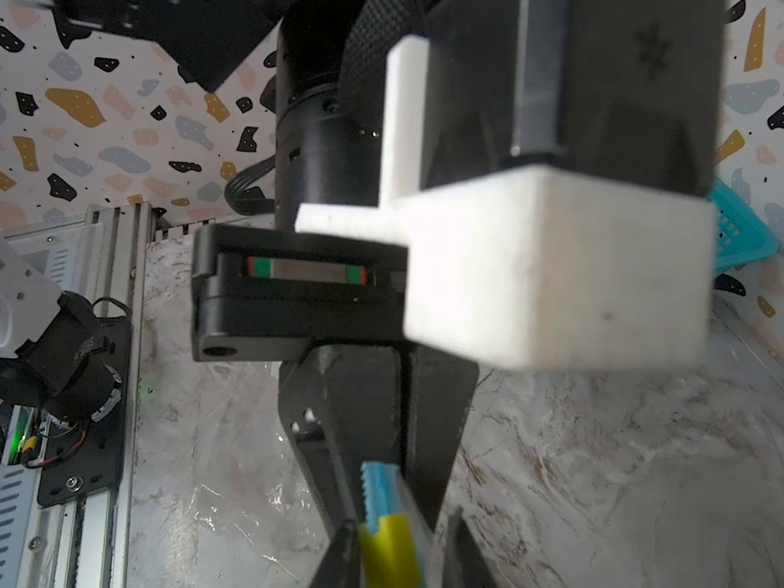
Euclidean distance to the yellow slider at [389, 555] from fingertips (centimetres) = 0.8
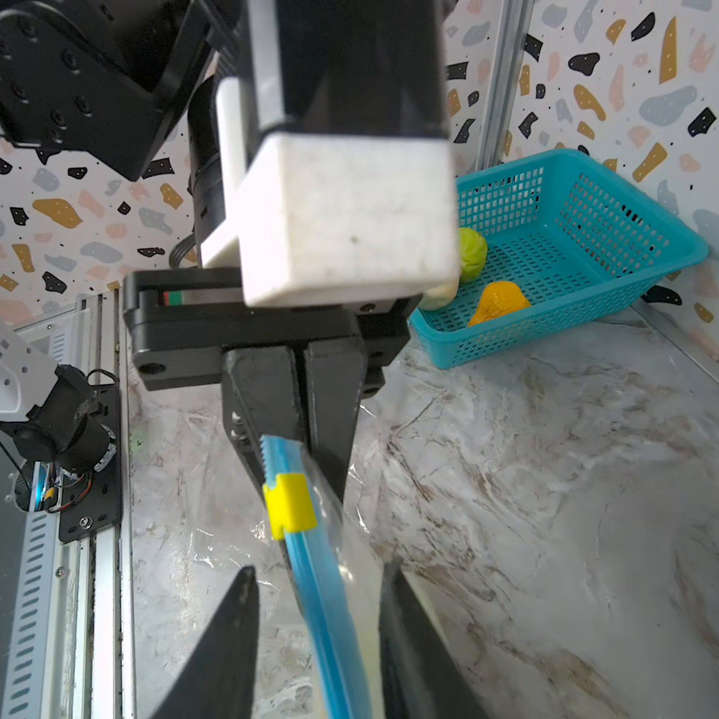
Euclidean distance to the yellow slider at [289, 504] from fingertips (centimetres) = 2.1
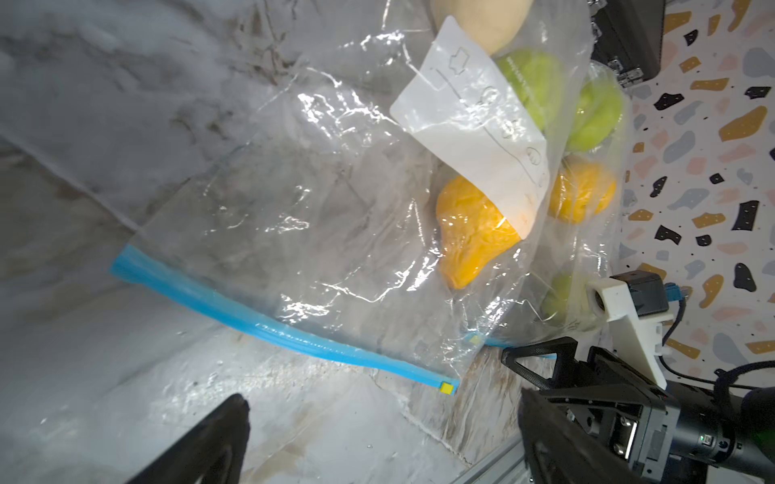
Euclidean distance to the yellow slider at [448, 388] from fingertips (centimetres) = 18.1
